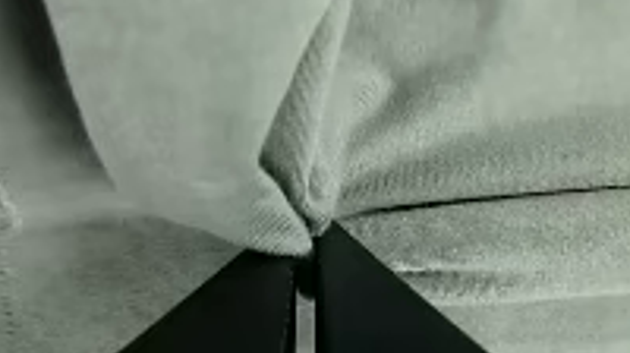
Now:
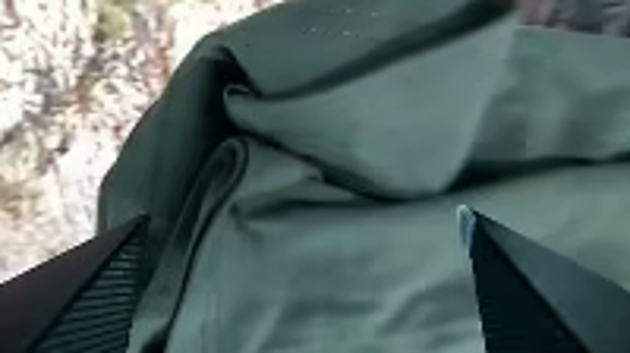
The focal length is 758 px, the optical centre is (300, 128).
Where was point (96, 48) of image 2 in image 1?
out of view
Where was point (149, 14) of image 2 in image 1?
out of view
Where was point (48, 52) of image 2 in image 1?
out of view
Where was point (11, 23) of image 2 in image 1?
out of view
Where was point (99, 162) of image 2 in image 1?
out of view
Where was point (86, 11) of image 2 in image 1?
out of view
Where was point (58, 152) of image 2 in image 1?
out of view
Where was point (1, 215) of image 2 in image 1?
out of view
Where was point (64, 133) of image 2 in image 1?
out of view
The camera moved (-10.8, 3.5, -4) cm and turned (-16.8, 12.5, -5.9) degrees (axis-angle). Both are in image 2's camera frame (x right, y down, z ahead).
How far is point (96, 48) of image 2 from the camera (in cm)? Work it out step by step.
In image 1: out of view, so can't triangulate
Estimated depth ≈ 21.7 cm
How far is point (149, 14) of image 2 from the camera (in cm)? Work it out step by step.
In image 1: out of view, so can't triangulate
Estimated depth ≈ 21.4 cm
